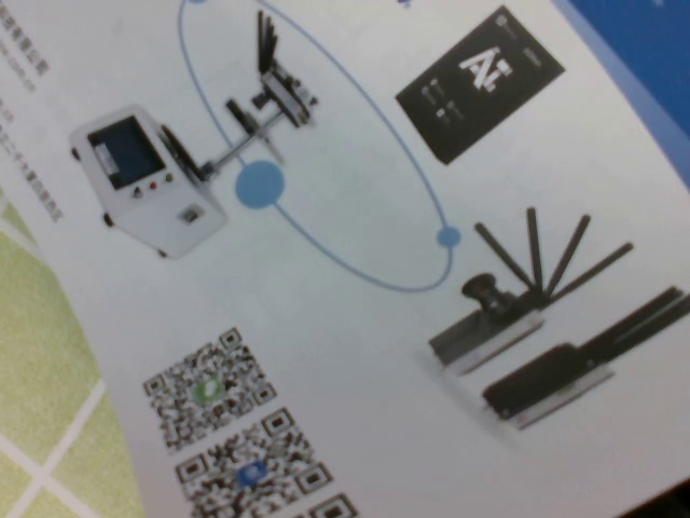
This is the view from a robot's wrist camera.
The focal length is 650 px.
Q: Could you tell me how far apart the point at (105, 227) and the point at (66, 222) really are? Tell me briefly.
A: roughly 1.0 cm
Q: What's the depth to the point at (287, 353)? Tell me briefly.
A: About 13.4 cm from the camera.
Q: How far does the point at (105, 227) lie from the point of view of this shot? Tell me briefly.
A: I'd say 14.8 cm.
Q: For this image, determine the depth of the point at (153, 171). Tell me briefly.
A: It's roughly 14.7 cm from the lens.
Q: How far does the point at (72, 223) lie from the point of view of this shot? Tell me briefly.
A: The depth is 15.0 cm.
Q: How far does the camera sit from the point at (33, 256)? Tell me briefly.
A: Estimated at 15.6 cm.
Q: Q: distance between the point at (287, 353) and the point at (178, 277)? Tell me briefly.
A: Close to 3.0 cm.
